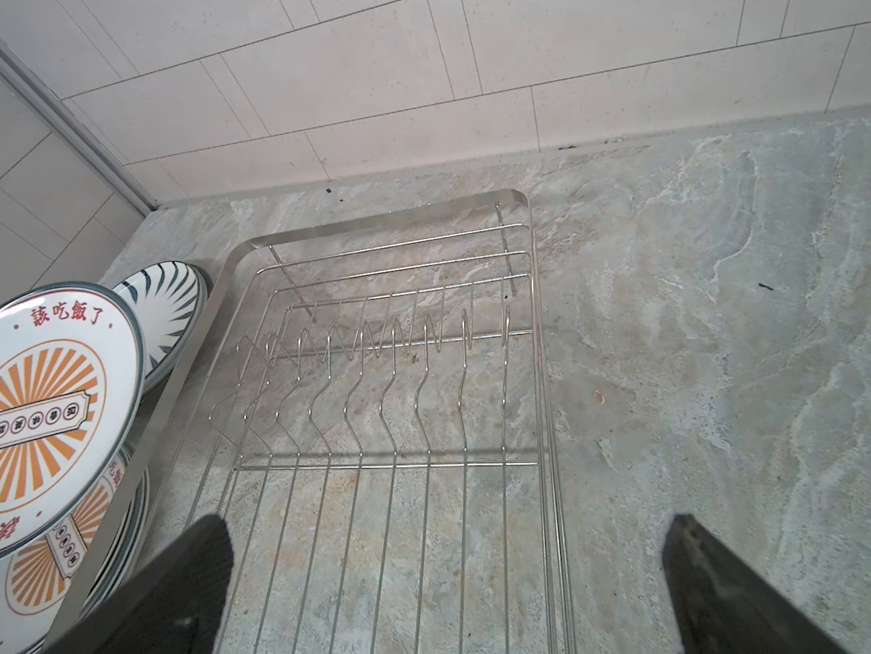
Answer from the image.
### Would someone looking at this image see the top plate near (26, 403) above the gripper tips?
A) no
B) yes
B) yes

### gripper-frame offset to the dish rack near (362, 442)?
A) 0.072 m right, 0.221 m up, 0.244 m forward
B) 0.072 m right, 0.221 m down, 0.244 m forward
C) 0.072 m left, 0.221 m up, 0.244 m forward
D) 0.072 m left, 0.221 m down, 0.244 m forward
D) 0.072 m left, 0.221 m down, 0.244 m forward

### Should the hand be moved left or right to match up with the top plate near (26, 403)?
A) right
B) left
B) left

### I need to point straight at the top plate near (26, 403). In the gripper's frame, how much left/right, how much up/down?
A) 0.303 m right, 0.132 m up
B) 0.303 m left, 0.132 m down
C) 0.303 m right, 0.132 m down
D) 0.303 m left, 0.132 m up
B) 0.303 m left, 0.132 m down

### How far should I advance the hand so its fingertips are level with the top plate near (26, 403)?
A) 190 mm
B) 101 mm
A) 190 mm

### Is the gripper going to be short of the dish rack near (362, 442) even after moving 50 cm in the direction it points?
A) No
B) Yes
A) No

